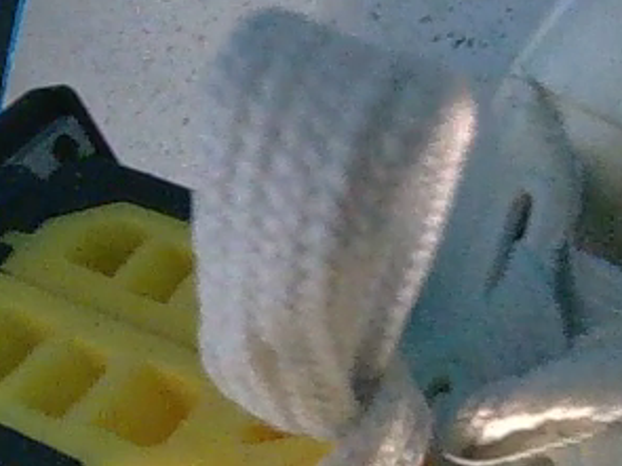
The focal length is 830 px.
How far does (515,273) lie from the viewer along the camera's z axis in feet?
0.38

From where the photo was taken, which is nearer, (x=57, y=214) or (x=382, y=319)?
(x=382, y=319)

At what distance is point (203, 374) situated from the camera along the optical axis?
102mm

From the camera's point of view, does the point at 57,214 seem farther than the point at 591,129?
Yes

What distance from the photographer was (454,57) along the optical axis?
209 millimetres

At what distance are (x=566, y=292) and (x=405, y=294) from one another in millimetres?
50

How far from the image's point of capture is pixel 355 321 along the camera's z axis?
66 mm

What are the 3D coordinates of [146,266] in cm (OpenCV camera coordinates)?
(-2.3, 0.5, 11.9)

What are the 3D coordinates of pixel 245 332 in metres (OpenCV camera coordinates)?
(-0.005, 0.008, 0.067)

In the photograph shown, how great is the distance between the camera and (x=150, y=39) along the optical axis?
0.38 meters

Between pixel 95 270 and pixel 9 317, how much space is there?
1.4cm

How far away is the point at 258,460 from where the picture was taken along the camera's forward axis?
9.3cm

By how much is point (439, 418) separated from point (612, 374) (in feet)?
0.08

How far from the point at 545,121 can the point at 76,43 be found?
40.4cm

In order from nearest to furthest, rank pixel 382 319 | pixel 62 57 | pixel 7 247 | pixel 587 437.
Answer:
pixel 382 319, pixel 587 437, pixel 7 247, pixel 62 57

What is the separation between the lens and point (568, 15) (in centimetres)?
11.5

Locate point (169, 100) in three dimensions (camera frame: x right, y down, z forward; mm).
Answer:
(-59, -56, 356)

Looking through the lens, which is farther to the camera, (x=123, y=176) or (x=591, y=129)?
(x=123, y=176)

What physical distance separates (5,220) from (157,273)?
2.8 cm

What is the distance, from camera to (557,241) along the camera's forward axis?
0.363 ft

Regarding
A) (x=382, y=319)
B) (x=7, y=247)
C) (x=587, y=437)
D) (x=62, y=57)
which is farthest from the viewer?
(x=62, y=57)

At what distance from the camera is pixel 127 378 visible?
0.340 ft
